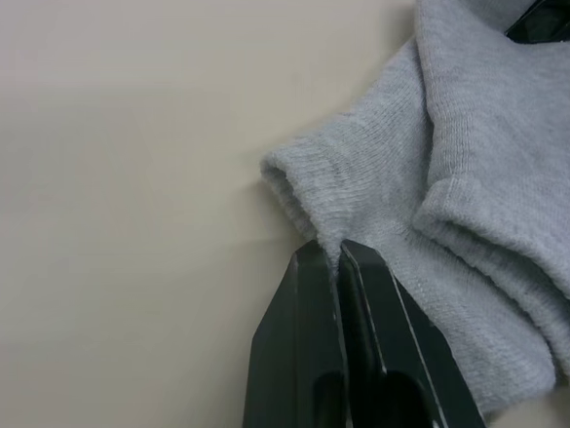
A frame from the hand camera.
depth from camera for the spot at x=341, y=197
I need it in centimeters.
~9.3 cm
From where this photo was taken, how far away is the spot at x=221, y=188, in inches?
~4.1 in
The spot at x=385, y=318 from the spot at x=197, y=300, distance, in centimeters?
~4.7 cm
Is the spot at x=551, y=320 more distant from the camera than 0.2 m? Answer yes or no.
No
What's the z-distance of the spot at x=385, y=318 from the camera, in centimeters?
~6.5 cm
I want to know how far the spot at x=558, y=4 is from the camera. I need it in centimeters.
~15.2 cm
